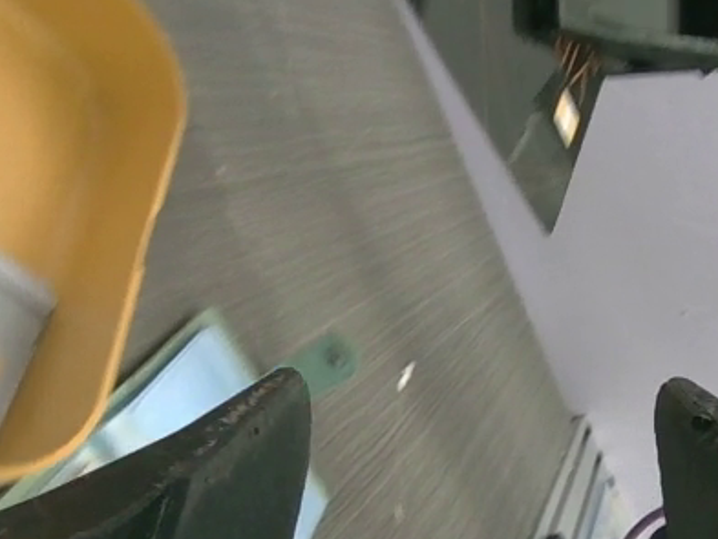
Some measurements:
Can you tell if the spot at (472, 507) is more than 320 millimeters away from the camera?
[a] Yes
[b] No
Answer: a
Can you tell if the spot at (530, 300) is more than 400 millimeters away from the camera?
[a] No
[b] Yes
Answer: b
Can you tell if the spot at (611, 114) is more than 500 millimeters away from the camera?
[a] Yes
[b] No
Answer: a
Can you tell if the spot at (464, 525) is more than 1000 millimeters away from the camera?
[a] Yes
[b] No
Answer: b
